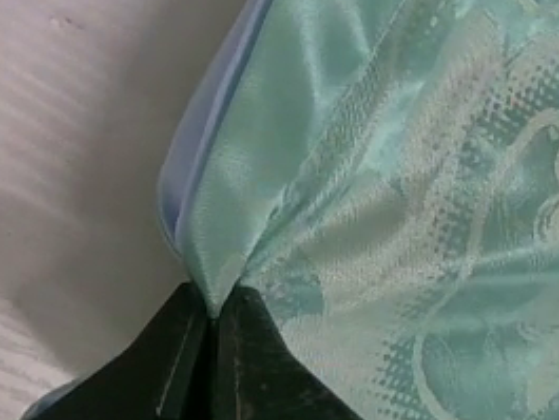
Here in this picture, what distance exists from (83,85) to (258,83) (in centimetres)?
3.3

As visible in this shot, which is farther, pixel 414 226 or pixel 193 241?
pixel 414 226

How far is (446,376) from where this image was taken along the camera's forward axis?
0.195 metres

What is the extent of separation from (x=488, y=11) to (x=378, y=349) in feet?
0.252

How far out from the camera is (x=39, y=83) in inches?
5.83

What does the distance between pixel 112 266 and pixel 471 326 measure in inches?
3.34

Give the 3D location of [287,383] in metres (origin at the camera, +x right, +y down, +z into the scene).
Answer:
(0.001, 0.020, 0.095)

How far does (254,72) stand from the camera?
6.20 inches

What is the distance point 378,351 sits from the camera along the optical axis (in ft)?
0.613

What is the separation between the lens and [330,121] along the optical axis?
0.547ft

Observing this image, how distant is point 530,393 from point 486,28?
90mm

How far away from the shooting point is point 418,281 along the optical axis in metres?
0.185

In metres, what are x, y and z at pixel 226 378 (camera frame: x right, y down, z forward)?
(-0.006, 0.020, 0.098)

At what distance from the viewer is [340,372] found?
7.25 inches

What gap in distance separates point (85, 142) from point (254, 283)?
45 mm

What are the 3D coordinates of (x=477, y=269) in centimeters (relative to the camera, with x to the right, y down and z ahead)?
(4.5, 1.3, 19.0)

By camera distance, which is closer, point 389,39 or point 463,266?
point 389,39

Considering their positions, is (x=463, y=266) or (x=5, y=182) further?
(x=463, y=266)

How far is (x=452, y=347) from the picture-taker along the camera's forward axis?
0.193 metres

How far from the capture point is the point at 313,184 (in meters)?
0.169

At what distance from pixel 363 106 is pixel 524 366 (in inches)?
3.12
